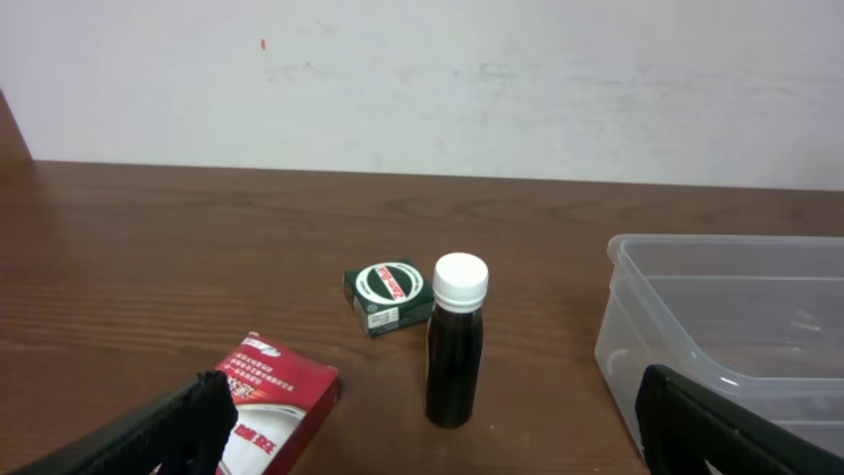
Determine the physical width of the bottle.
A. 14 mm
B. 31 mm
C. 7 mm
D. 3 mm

B.

